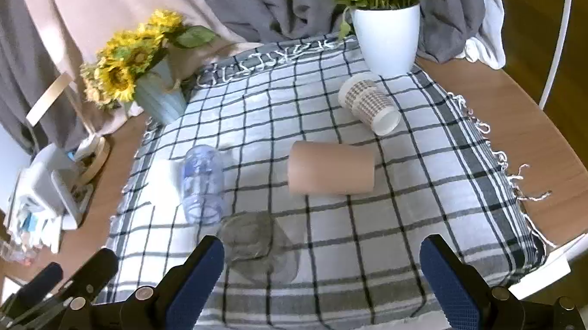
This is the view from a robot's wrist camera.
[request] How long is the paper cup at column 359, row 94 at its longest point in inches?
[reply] around 4.3 inches
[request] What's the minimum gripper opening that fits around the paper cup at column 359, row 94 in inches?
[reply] About 2.3 inches across.
